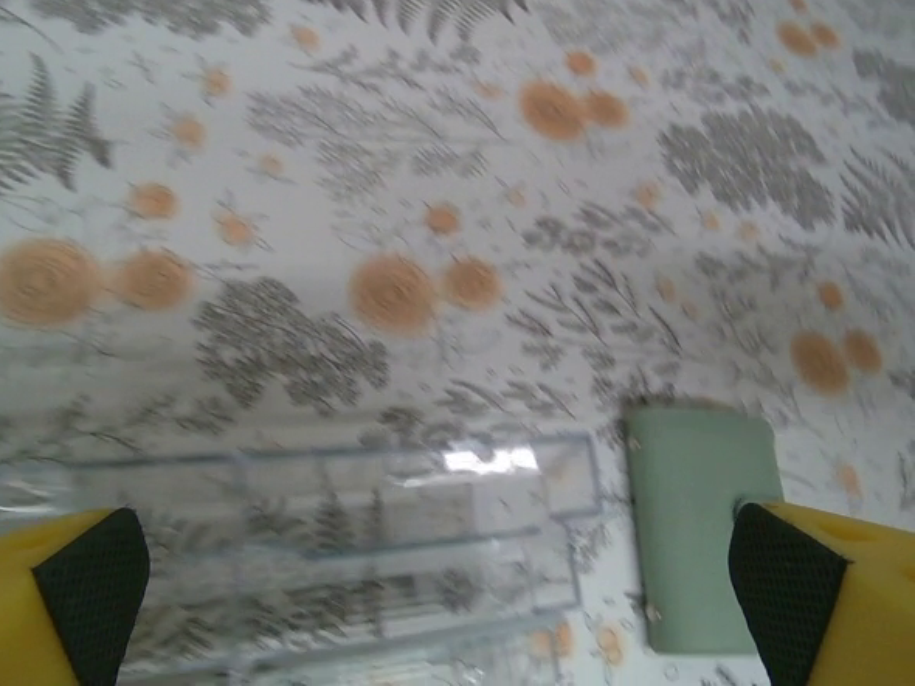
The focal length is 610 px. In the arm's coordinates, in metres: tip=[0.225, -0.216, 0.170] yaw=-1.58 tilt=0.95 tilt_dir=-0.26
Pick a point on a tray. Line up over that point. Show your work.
Tray: pixel (310, 539)
Where the gripper would land: (299, 581)
Gap right in the image ≈ 0.003 m
Gap up in the image ≈ 0.015 m
Image right, in the arm's axes = (cos(yaw), sin(yaw)) = (cos(-1.58), sin(-1.58)) = (-0.009, -1.000)
Image up, in the arm's axes = (-sin(yaw), cos(yaw)) = (1.000, -0.009)
Move = gap right * image right + gap up * image up = 0.003 * (-0.009, -1.000) + 0.015 * (1.000, -0.009) = (0.015, -0.003) m
New position = tip + move = (0.225, -0.216) + (0.015, -0.003) = (0.240, -0.219) m
Distance to move = sqrt(0.015^2 + (-0.003)^2) = 0.015 m
Already lined up (within 0.02 m)? 0.015 < 0.02, so yes
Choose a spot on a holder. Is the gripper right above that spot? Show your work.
Holder: pixel (695, 539)
Where the gripper would land: (299, 581)
Gap right in the image ≈ 0.174 m
Gap up in the image ≈ 0.018 m
Image right, in the arm's axes = (cos(yaw), sin(yaw)) = (cos(-1.58), sin(-1.58)) = (-0.009, -1.000)
Image up, in the arm's axes = (-sin(yaw), cos(yaw)) = (1.000, -0.009)
Move = gap right * image right + gap up * image up = 0.174 * (-0.009, -1.000) + 0.018 * (1.000, -0.009) = (0.016, -0.174) m
New position = tip + move = (0.225, -0.216) + (0.016, -0.174) = (0.241, -0.390) m
Distance to move = sqrt(0.016^2 + (-0.174)^2) = 0.175 m
Lined up (within 0.02 m)? 0.175 >= 0.02, so no
